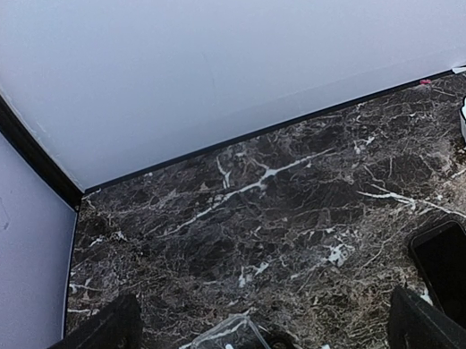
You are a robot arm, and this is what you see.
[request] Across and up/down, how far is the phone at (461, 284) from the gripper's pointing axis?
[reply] 218 mm to the right, then 153 mm down
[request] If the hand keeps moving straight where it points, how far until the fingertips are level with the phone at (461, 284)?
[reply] 121 mm
